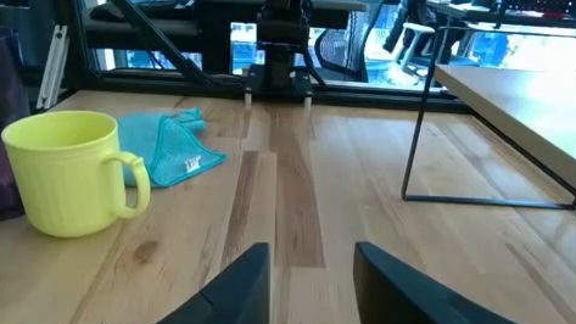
How far do I need to slide sideways to line up with the yellow mug (metres)? Leave out the unit. Count right as positive.
=> -0.173
Estimate how much forward motion is left before the fingertips come level with the yellow mug. (in metres) Leave out the unit.
=> 0.195
